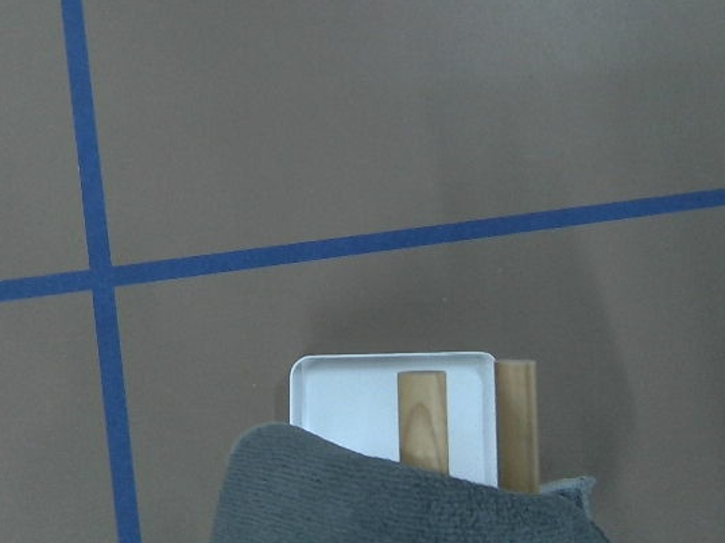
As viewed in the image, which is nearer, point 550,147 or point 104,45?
point 104,45

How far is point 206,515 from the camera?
0.985 feet

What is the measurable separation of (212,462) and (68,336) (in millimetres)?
91

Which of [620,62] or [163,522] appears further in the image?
[620,62]

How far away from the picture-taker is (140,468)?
0.298 m

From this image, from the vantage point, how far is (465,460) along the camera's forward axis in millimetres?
315

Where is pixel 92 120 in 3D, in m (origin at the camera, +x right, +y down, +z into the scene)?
(-0.132, -0.074, 0.307)

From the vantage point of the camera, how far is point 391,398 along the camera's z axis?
1.027 feet

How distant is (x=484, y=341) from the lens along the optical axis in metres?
0.326

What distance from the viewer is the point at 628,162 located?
34.7 cm

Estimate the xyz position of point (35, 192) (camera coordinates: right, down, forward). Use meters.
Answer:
(-0.156, -0.038, 0.301)

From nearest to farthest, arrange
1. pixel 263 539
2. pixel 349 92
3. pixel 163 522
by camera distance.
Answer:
pixel 263 539 → pixel 163 522 → pixel 349 92

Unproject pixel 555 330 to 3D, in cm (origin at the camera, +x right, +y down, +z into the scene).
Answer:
(10.3, 3.1, 33.2)

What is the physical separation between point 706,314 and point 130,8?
34.7cm

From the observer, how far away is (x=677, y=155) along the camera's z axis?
35.1 cm

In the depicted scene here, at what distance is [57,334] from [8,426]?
0.046 m

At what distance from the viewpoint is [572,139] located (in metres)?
0.343

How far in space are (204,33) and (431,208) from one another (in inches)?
5.79

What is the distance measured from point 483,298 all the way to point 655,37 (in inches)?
7.27

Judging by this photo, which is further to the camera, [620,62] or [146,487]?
[620,62]

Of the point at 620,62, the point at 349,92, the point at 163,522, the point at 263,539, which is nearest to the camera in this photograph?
the point at 263,539

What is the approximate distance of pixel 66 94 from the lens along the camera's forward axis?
0.306 meters

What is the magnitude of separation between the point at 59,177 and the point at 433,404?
22.4 cm
